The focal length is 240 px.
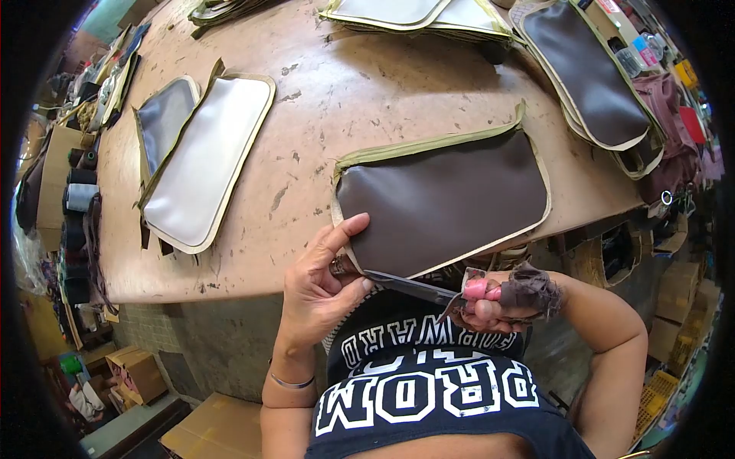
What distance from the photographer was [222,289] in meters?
0.228

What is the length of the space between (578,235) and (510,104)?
0.885 meters

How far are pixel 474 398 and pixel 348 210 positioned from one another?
20.1 centimetres

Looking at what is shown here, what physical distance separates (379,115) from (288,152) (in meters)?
0.101

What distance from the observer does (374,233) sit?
0.621 ft

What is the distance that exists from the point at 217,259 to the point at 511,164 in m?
0.337

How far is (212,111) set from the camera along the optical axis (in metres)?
0.211

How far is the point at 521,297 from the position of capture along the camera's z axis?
0.146 meters

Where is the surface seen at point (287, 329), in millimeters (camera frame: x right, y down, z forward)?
(-71, 81, 176)

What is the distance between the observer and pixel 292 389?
221 mm

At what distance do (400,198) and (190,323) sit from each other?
1518 millimetres

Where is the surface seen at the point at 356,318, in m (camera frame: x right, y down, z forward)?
(-0.024, 0.127, 0.330)

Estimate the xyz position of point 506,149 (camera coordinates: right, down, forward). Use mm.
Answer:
(137, -85, 201)

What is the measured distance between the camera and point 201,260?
9.06 inches

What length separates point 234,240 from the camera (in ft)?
0.748

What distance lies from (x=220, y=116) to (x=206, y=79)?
0.234 feet

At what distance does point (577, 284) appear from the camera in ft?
0.529

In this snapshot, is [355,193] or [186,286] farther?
[186,286]

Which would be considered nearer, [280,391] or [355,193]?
[355,193]

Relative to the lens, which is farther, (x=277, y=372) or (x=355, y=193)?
(x=277, y=372)

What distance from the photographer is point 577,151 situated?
7.98 inches
